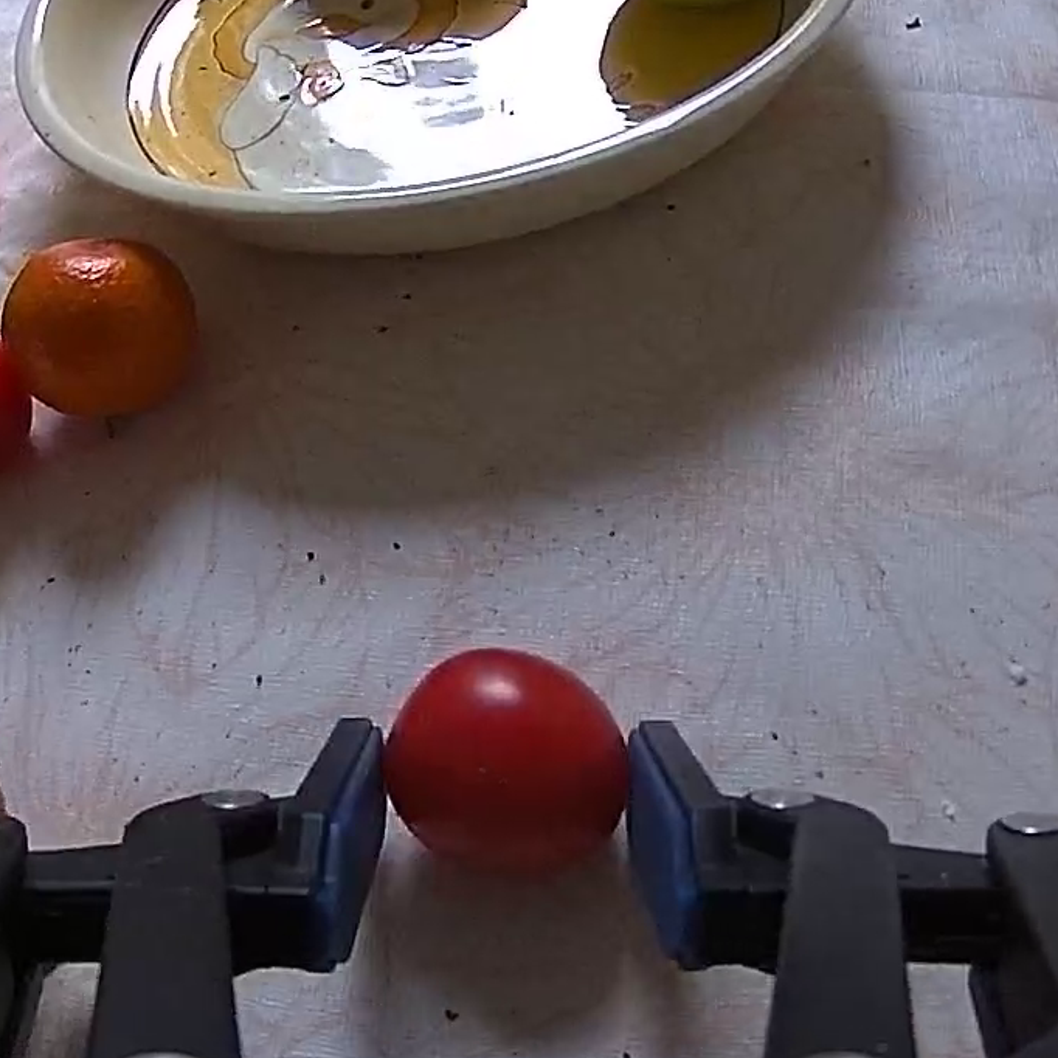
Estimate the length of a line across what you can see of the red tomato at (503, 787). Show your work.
Physical size ≈ 2.7 cm
Edge pixels: (492, 870), (523, 652)
Size in pixels = √((523 - 492)² + (870 - 652)²) = 220 px
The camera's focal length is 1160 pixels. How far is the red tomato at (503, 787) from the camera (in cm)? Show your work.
Distance from the camera = focal length × physical size / size in pixels = 1160 × 2.7 / 220 = 14.2 cm
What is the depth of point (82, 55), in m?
0.259
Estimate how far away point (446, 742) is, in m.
0.135
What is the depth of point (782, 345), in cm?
20.8
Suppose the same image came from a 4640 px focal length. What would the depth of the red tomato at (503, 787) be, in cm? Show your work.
Distance from the camera = focal length × physical size / size in pixels = 4640 × 2.7 / 220 = 56.9 cm
